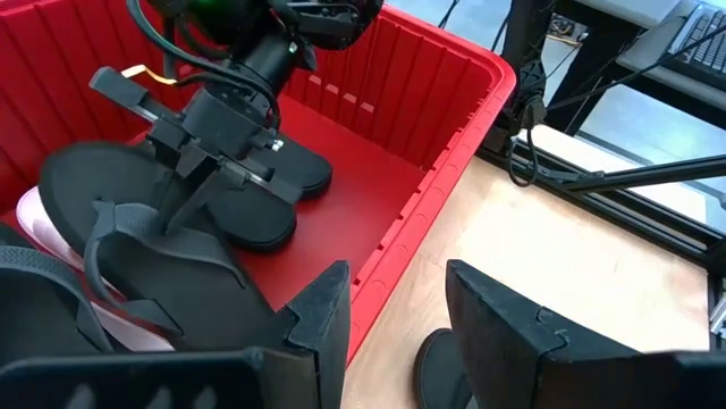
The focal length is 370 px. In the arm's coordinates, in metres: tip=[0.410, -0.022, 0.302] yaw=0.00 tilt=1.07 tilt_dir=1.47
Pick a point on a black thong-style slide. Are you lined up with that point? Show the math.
Black thong-style slide: pixel (179, 278)
Going straight down, the gripper lands: below the picture
Gap right in the picture ≈ -0.134 m
Gap up in the picture ≈ 0.100 m
Picture right, in the arm's axes = (cos(yaw), sin(yaw)) = (cos(0.00), sin(0.00)) = (1.000, 0.000)
Picture up, in the arm's axes = (-sin(yaw), cos(yaw)) = (0.000, 1.000)
Move = gap right * picture right + gap up * picture up = -0.134 * (1.000, 0.000) + 0.100 * (0.000, 1.000) = (-0.134, 0.100) m
New position = tip + move = (0.410, -0.022) + (-0.134, 0.100) = (0.276, 0.078) m
Length of the move = sqrt((-0.134)^2 + 0.100^2) = 0.167 m
Lined up (within 0.02 m)? 0.167 >= 0.02, so no
